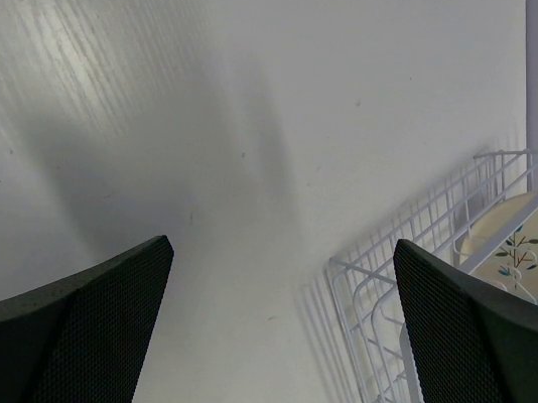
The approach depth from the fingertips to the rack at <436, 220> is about 17.8 cm.
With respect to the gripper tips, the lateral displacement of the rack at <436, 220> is 16.0 cm to the right.
